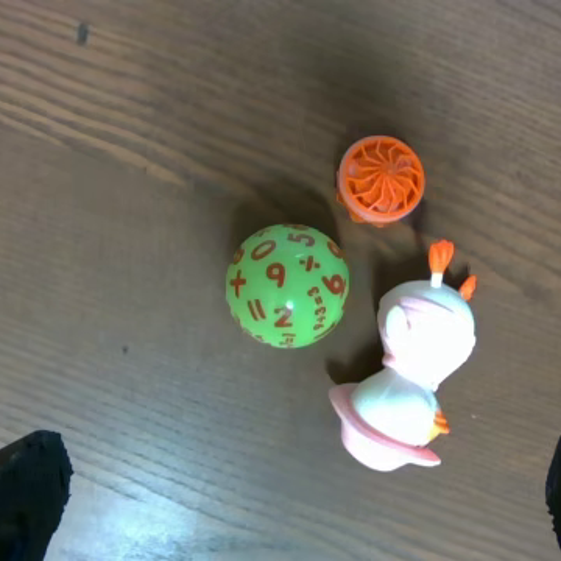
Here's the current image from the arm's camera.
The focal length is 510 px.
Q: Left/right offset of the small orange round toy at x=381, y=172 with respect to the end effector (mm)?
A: Right: 48mm
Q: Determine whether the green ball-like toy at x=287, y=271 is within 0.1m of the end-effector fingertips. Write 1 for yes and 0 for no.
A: 0
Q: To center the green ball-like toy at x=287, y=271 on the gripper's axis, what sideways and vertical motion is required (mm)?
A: Left: 5mm, down: 30mm
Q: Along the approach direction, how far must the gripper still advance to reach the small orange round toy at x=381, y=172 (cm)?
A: 22.4cm
